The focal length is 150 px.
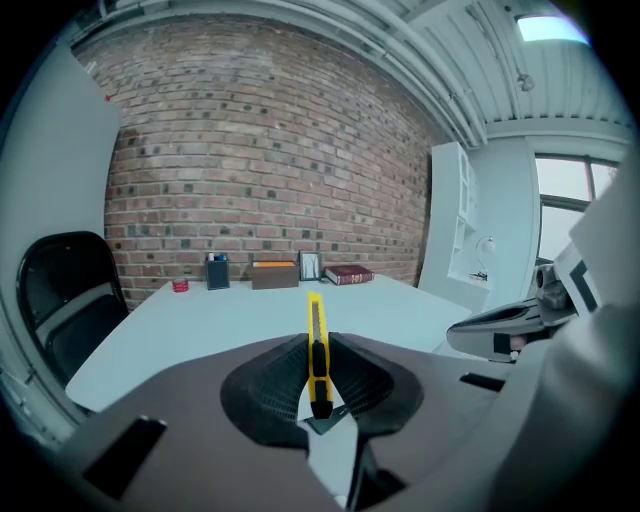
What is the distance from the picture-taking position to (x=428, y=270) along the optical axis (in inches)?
45.83

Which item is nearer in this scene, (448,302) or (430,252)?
(448,302)

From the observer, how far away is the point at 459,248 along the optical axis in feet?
3.419

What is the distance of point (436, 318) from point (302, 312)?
1.563 feet

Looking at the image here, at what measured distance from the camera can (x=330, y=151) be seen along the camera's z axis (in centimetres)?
72.0

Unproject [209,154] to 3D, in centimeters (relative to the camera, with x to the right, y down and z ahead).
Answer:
(-47.0, -43.8, 48.8)

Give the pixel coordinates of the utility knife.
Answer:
[315, 346]

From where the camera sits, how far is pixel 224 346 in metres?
0.268

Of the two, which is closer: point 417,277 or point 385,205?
point 385,205

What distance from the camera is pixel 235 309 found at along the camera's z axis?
1.374 feet

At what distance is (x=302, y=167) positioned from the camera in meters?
0.678

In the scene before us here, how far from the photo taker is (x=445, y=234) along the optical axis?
1.029 m

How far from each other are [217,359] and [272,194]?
0.701 metres

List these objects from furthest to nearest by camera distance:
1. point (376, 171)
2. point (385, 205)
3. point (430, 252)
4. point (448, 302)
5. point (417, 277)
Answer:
1. point (417, 277)
2. point (430, 252)
3. point (385, 205)
4. point (376, 171)
5. point (448, 302)

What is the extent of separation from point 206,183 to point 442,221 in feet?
5.231

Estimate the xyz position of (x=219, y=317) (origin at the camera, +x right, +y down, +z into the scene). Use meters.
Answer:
(-0.281, 0.171, 0.364)

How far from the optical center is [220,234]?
23.05 inches

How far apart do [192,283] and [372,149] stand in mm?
1241
